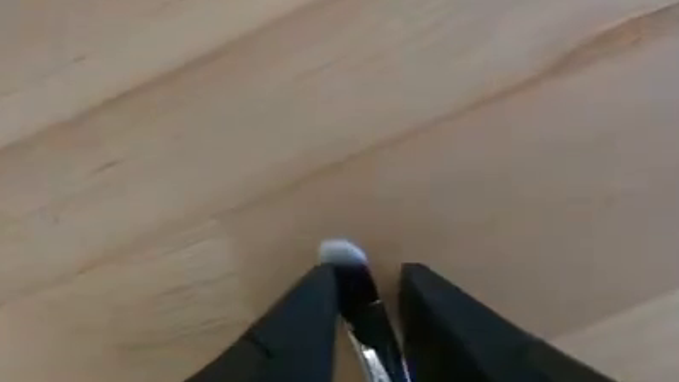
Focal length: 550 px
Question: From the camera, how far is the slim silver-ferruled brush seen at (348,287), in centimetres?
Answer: 10.7

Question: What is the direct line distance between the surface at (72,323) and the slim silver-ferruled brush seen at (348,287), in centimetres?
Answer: 5.5

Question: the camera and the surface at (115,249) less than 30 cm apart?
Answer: yes

